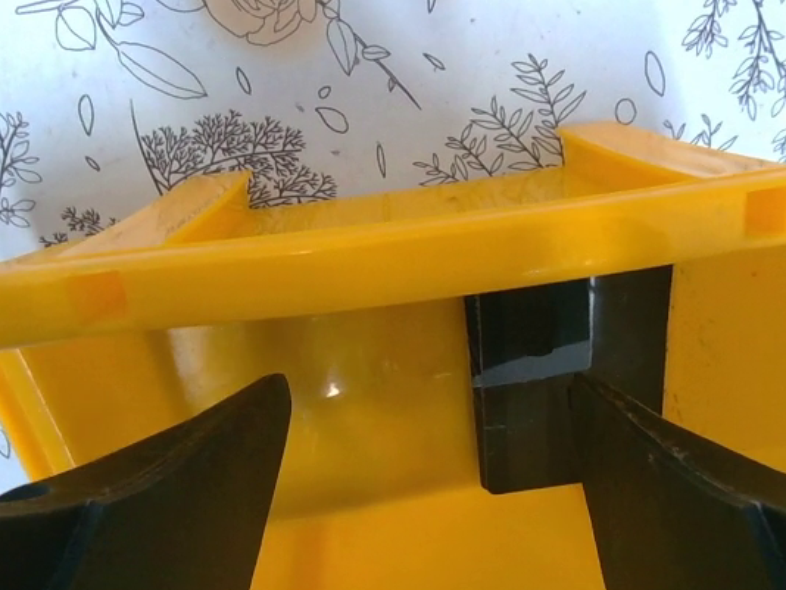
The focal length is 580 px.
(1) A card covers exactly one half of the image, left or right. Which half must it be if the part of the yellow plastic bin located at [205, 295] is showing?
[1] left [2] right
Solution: 2
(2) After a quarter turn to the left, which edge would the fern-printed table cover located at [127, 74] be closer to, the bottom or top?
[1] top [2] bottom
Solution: 2
